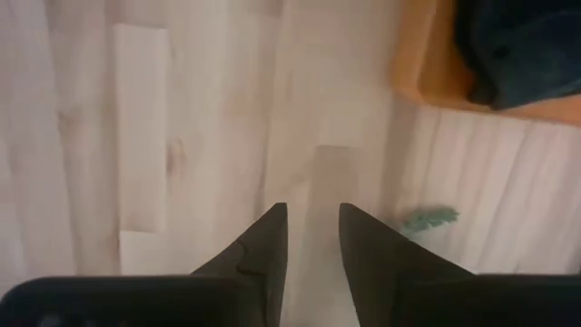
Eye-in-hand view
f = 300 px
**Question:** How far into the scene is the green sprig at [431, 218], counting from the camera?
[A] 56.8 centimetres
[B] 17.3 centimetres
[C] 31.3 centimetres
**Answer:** C

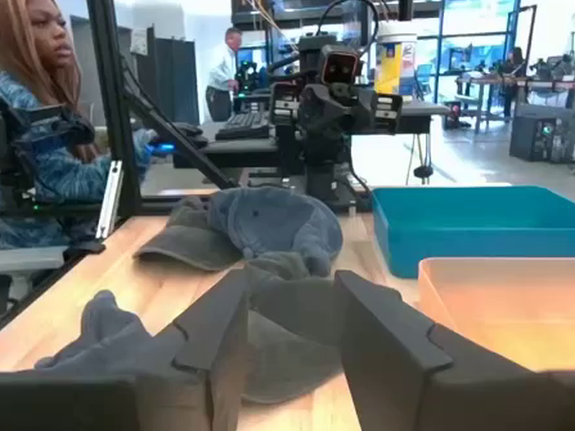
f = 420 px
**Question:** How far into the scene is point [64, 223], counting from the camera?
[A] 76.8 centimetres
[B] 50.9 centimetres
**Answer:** A

